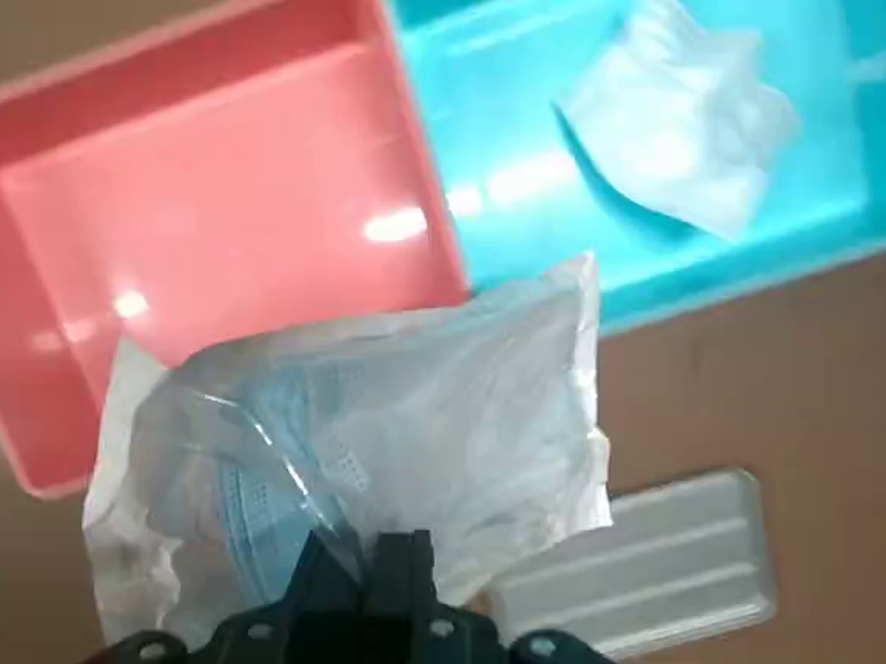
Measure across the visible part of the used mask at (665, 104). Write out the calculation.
Physical size ≈ 14.5 cm
Edge pixels: (590, 67), (773, 157)
Size in the image = √((773 − 590)² + (157 − 67)²) = 204 px
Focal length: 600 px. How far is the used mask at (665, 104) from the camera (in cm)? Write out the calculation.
Depth = focal length × physical size ÷ size in the image = 600 × 14.5 ÷ 204 = 42.6 cm
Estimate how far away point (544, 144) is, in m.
0.443
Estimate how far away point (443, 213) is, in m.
0.363
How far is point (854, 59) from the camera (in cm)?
41.9
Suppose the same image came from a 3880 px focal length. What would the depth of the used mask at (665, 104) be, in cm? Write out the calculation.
Depth = focal length × physical size ÷ size in the image = 3880 × 14.5 ÷ 204 = 275.8 cm
